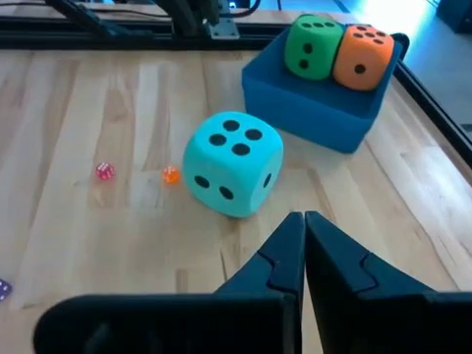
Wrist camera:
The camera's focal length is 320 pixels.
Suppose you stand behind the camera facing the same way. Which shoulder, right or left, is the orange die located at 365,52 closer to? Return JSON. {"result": "right"}
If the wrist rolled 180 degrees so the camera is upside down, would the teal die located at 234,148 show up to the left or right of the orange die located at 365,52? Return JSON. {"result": "right"}
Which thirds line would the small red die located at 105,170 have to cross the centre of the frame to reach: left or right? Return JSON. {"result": "right"}
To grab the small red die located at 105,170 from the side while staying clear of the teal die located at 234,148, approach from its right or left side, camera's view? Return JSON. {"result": "left"}
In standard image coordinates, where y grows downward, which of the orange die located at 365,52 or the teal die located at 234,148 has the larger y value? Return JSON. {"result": "the teal die"}
